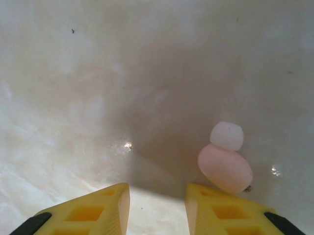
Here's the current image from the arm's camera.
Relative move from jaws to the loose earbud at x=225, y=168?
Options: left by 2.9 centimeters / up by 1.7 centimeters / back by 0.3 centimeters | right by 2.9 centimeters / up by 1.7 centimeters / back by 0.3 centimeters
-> right by 2.9 centimeters / up by 1.7 centimeters / back by 0.3 centimeters
